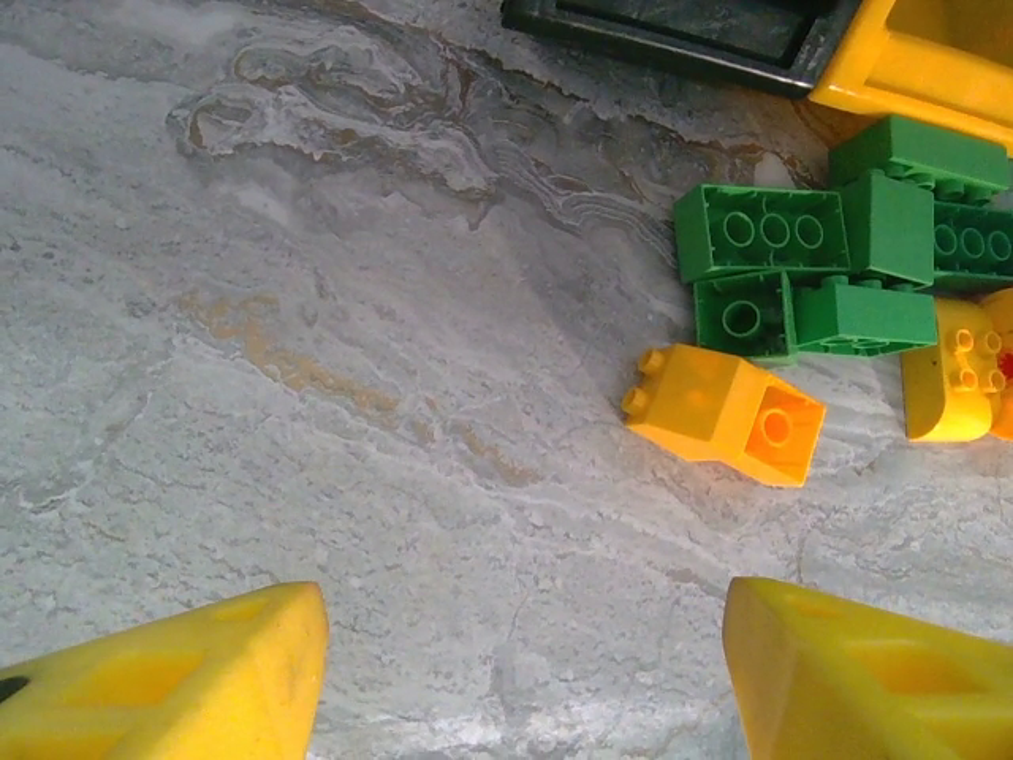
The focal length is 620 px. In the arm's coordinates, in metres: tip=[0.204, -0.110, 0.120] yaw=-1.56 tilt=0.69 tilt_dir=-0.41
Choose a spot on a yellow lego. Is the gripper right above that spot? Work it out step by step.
Yellow lego: pixel (705, 404)
Where the gripper would land: (411, 551)
Error right in the image ~ 0.091 m
Error up in the image ~ 0.046 m
Image right, in the arm's axes = (cos(yaw), sin(yaw)) = (cos(-1.56), sin(-1.56)) = (0.011, -1.000)
Image up, in the arm's axes = (-sin(yaw), cos(yaw)) = (1.000, 0.011)
Move = error right * image right + error up * image up = 0.091 * (0.011, -1.000) + 0.046 * (1.000, 0.011) = (0.047, -0.090) m
Target = tip + move = (0.204, -0.110) + (0.047, -0.090) = (0.251, -0.200) m
Distance to move = sqrt(0.047**2 + (-0.090)**2) = 0.102 m
Lined up (within 0.02 m)? 0.102 >= 0.02, so no
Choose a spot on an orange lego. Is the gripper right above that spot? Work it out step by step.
Orange lego: pixel (955, 380)
Where the gripper would land: (411, 551)
Error right in the image ~ 0.212 m
Error up in the image ~ 0.061 m
Image right, in the arm's axes = (cos(yaw), sin(yaw)) = (cos(-1.56), sin(-1.56)) = (0.011, -1.000)
Image up, in the arm's axes = (-sin(yaw), cos(yaw)) = (1.000, 0.011)
Move = error right * image right + error up * image up = 0.212 * (0.011, -1.000) + 0.061 * (1.000, 0.011) = (0.063, -0.211) m
Target = tip + move = (0.204, -0.110) + (0.063, -0.211) = (0.267, -0.321) m
Distance to move = sqrt(0.063**2 + (-0.211)**2) = 0.220 m
Lined up (within 0.02 m)? 0.220 >= 0.02, so no
